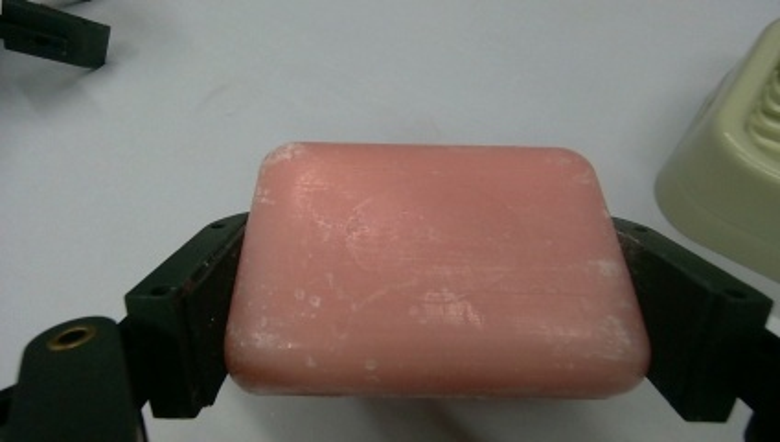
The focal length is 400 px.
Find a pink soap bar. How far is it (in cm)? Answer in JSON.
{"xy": [435, 280], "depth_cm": 7.0}
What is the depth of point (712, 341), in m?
0.064
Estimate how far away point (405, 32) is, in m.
0.203
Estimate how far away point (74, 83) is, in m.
0.213
